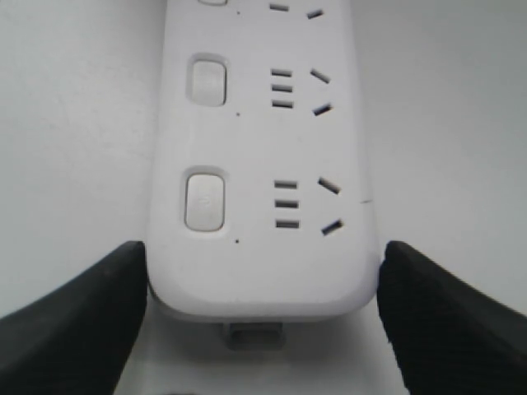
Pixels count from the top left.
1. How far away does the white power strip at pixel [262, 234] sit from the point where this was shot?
10.6 centimeters
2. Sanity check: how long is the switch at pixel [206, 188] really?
1.5 centimeters
